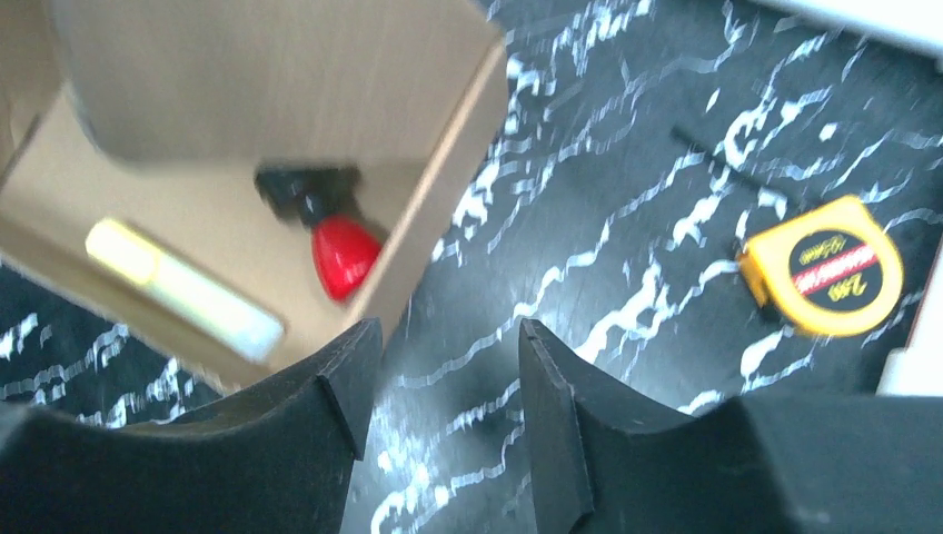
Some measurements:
(1) How far apart sideways are the gripper tips and the tape measure at column 820, row 264, and in what direction?
Solution: 16.6 cm to the right
(2) How far is the box at column 168, row 183 displaced sideways from the gripper fingers?
Solution: 16.4 cm to the left
